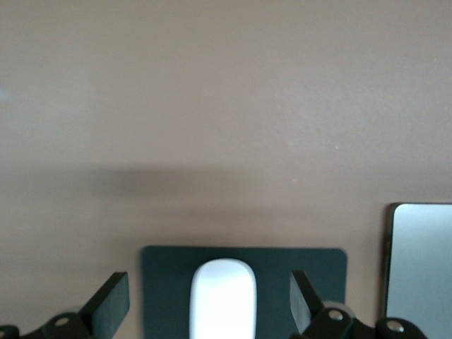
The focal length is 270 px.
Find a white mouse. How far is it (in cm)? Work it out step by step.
Position in the image: (223, 298)
Edge pixels: (191, 298), (256, 298)
Size in the image = 256 − 191 = 65 px
Real size ≈ 6.5 cm
Depth = focal length × real size ÷ size in the image = 270 × 6.5 ÷ 65 = 27.0 cm
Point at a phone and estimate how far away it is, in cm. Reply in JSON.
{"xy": [418, 282], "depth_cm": 27.5}
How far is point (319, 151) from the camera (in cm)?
26.7
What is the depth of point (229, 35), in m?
0.256
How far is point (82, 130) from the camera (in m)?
0.266
